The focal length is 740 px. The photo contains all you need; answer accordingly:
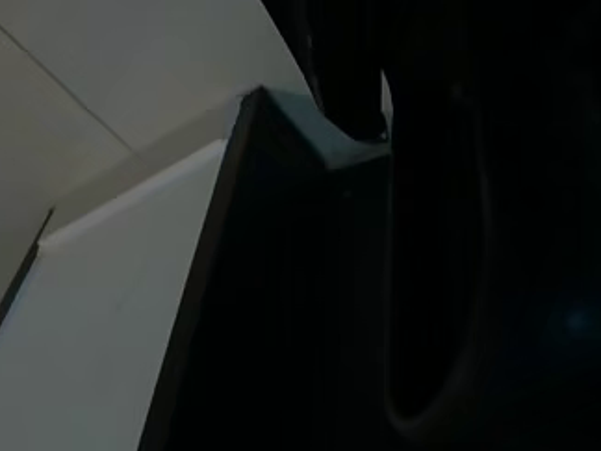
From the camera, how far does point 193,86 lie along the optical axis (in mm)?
983

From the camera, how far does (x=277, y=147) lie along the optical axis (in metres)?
0.937

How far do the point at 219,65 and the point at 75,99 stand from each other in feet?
0.690

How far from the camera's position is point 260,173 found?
884 mm

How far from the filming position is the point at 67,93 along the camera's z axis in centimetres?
101.9

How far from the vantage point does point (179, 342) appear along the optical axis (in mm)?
698

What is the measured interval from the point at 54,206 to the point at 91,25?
34.7 cm

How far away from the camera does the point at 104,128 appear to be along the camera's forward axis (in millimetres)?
1050

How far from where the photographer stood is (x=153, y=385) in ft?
2.330

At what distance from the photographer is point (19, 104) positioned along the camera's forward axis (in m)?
1.042

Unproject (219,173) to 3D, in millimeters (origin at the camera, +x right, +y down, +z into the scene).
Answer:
(-91, -61, 870)

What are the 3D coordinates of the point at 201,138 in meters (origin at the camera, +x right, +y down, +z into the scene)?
(-0.130, -0.117, 1.008)

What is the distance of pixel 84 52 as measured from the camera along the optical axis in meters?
0.969

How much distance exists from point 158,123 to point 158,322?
0.347 meters

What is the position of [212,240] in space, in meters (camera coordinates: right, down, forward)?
(-0.090, 0.015, 0.785)

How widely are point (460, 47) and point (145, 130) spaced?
3.297 feet

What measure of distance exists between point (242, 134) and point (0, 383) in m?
0.412

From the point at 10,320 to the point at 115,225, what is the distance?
180mm
